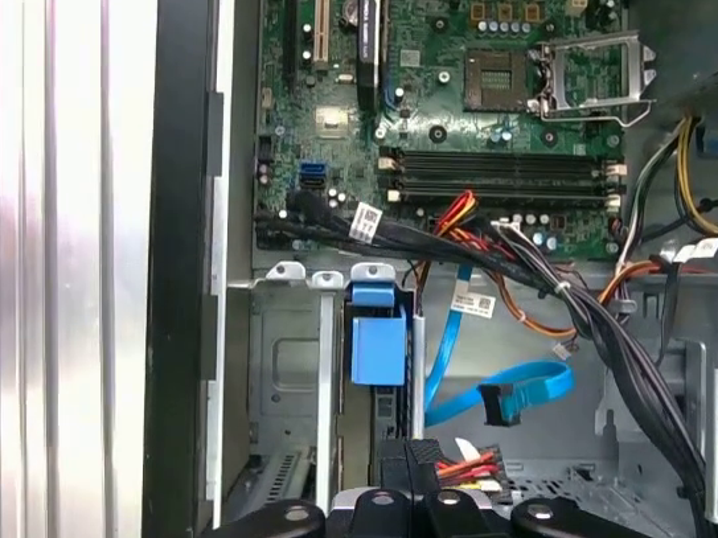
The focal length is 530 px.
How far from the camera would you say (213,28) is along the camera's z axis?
19.6 cm

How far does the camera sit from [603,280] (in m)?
0.35

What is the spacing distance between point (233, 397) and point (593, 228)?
255 mm

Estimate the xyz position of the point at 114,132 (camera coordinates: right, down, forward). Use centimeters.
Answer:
(-17.1, -9.5, 36.8)

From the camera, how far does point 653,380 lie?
254 mm

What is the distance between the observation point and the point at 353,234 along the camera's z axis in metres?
0.28

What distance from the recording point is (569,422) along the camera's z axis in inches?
14.21

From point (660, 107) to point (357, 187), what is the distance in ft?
0.65

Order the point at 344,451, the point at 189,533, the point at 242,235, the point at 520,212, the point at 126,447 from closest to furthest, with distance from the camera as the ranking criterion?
1. the point at 189,533
2. the point at 344,451
3. the point at 242,235
4. the point at 520,212
5. the point at 126,447

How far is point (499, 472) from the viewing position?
0.23 metres

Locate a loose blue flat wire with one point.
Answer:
[501,399]

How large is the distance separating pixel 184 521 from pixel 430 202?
0.23m

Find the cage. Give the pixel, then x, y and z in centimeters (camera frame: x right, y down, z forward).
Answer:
(290, 362), at (-4.7, 6.4, 36.1)

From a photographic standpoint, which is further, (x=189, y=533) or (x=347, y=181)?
(x=347, y=181)

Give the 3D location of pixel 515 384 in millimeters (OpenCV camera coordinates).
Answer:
(54, 40, 181)

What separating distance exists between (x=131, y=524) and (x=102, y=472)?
1.63 inches

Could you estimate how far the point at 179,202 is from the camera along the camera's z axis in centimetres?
19.1

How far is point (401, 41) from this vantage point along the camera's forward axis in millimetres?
350

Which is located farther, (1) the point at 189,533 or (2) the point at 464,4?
(2) the point at 464,4
